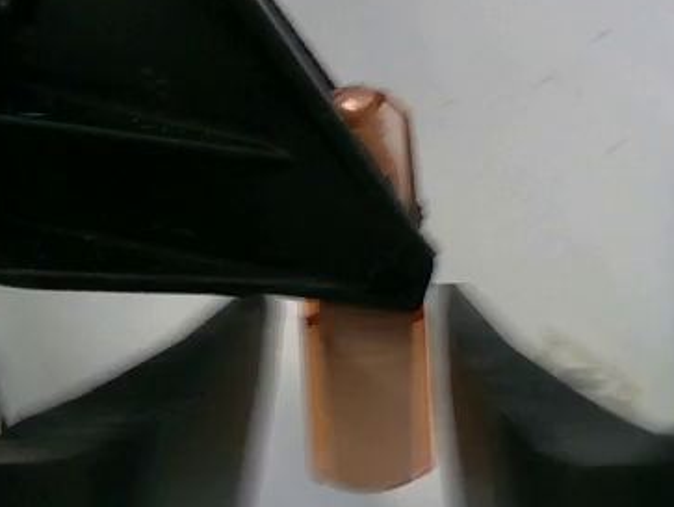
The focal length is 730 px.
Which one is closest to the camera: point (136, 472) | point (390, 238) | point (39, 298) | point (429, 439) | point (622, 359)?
point (136, 472)

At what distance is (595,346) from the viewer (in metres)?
0.41

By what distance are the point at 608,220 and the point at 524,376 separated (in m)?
0.37

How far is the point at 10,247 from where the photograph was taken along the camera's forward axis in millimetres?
111

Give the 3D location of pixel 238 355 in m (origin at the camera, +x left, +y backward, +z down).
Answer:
(0.015, -0.113, 0.015)

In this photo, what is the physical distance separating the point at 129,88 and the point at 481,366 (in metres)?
0.07

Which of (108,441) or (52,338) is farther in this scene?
(52,338)

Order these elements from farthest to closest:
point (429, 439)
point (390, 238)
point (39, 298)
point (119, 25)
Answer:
point (39, 298) → point (429, 439) → point (390, 238) → point (119, 25)

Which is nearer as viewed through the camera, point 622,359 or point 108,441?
point 108,441

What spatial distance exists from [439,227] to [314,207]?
12.49 inches

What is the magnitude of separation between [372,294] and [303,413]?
0.916 feet

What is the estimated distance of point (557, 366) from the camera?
387 mm

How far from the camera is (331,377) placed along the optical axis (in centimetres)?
14.4

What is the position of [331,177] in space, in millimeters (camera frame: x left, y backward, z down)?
(1, -124, -13)

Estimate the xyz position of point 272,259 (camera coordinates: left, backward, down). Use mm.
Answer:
(11, -128, 1)

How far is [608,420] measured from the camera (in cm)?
8.1

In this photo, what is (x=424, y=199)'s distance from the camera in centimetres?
44.3

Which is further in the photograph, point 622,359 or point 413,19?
point 413,19

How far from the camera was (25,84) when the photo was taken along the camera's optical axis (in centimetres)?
10.5

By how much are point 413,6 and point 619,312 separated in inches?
9.77

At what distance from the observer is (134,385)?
0.09 m

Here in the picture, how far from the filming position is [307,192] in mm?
124
